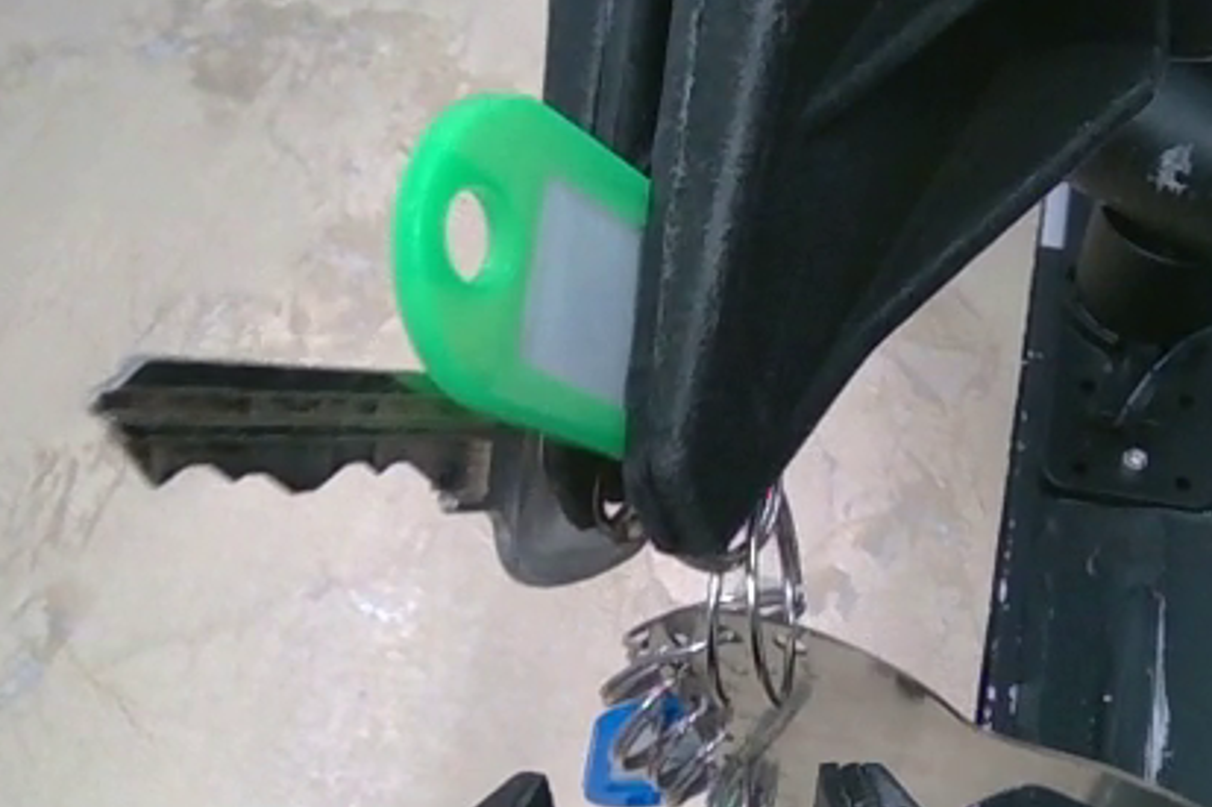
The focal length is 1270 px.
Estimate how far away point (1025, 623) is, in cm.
48.5
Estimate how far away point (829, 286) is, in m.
0.12
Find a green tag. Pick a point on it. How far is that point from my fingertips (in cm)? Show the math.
Where the fingertips would meet: pixel (701, 784), depth ~ 14.8 cm
Green tag: pixel (517, 327), depth ~ 9.0 cm
Ahead = object depth - fingertip depth = 9.0 - 14.8 = -5.8 cm
Right of the fingertips ~ -1.0 cm
Down from the fingertips ~ -4.2 cm
Straight-line distance = sqrt(ahead**2 + right**2 + down**2) = sqrt((-5.8)**2 + (-1.0)**2 + (-4.2)**2) = 7.2 cm
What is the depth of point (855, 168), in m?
0.11
